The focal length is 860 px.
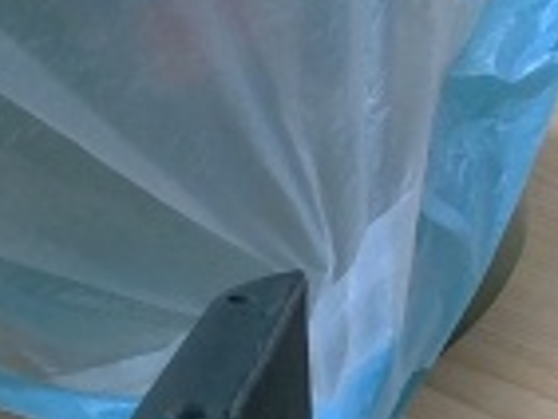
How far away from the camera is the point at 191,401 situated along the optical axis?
7.7 centimetres

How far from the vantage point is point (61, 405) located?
212mm

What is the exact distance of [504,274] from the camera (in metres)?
0.246

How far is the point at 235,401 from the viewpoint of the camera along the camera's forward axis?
0.076 m

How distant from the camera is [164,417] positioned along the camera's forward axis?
74 mm

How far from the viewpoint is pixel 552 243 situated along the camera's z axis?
254 mm

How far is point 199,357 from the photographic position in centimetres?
8.5
